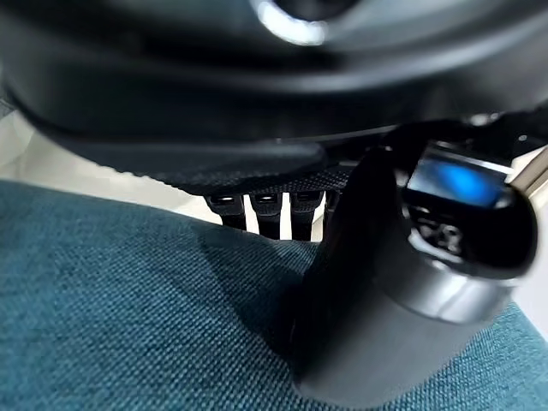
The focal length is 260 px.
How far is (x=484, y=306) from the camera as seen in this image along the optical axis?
44mm

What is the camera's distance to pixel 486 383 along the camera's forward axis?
88 mm

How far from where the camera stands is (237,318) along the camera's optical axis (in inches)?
3.08

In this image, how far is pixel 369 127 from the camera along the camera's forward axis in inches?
2.13

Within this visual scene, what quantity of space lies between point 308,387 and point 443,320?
0.131 ft

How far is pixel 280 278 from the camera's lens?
0.088m

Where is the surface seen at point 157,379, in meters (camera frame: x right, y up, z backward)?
(-0.031, -0.040, -0.064)

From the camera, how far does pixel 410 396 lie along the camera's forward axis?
0.081m

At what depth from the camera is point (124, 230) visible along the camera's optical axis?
88 mm

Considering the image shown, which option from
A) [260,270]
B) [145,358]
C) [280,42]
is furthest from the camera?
[260,270]

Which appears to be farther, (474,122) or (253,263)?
(253,263)

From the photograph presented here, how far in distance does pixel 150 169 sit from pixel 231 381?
0.195 ft

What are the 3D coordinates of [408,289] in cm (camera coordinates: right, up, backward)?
(2.1, -1.3, -4.5)

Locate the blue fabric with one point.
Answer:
(128, 317)

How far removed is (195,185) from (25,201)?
67mm

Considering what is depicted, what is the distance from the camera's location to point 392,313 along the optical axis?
1.88 inches
